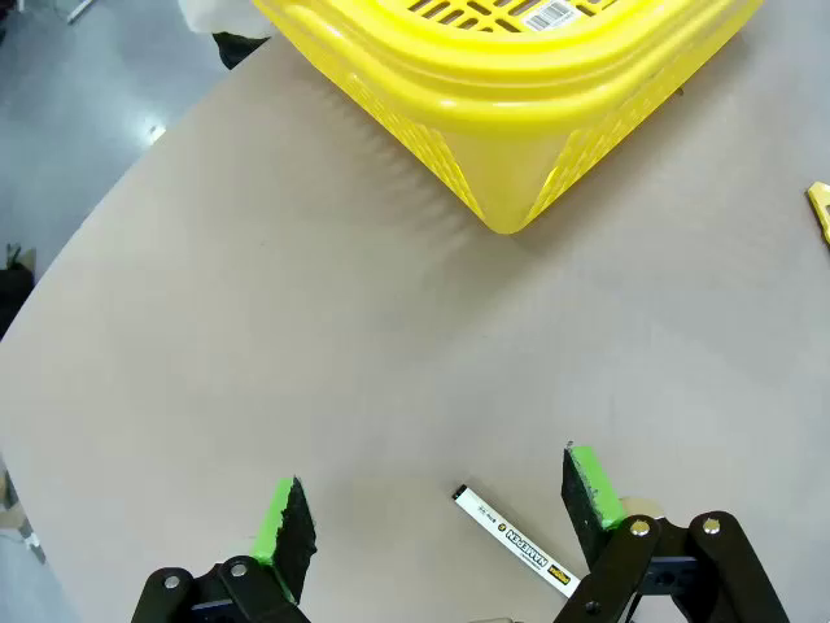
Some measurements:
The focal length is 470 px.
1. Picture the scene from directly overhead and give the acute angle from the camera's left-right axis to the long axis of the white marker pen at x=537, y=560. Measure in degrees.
Roughly 41 deg
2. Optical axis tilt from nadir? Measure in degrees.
Roughly 13 deg
